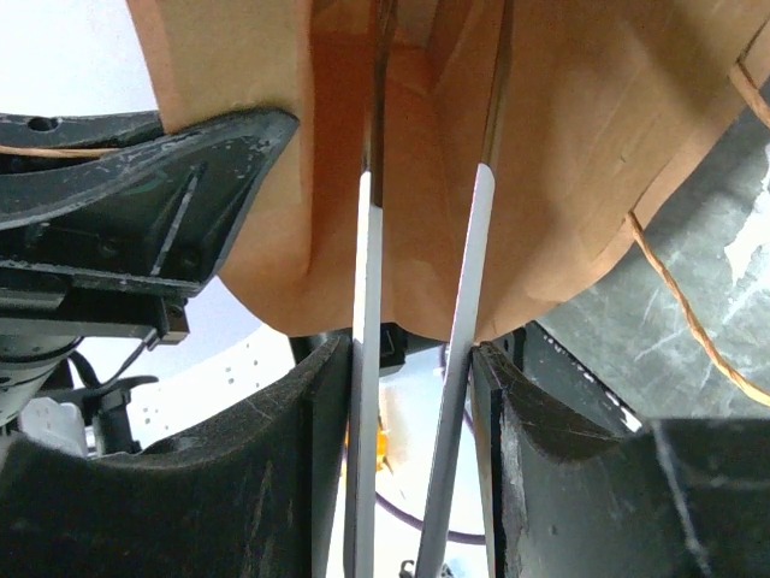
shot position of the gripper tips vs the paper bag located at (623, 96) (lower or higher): lower
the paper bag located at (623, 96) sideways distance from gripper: right: 83 mm
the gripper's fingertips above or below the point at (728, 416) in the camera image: above
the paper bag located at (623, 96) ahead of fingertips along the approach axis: 114 mm
